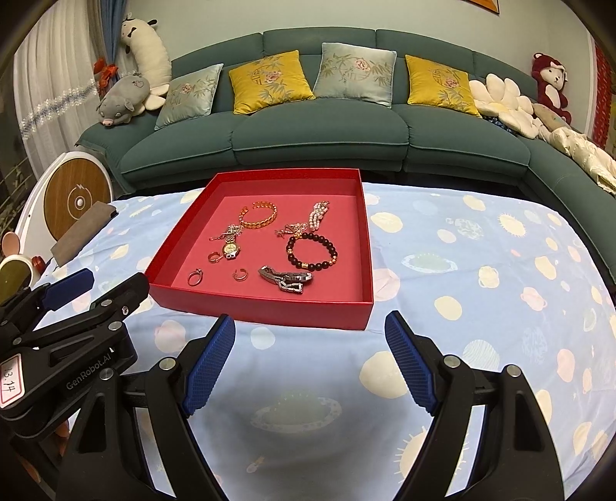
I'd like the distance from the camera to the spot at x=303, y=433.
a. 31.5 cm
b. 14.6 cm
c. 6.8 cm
b

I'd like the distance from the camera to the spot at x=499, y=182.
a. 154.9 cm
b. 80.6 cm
b

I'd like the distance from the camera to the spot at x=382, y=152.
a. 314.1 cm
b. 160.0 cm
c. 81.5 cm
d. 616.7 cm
c

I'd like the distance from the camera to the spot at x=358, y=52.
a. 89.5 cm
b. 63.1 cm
a

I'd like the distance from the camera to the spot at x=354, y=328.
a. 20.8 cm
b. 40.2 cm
a

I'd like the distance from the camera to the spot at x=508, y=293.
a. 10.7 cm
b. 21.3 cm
b

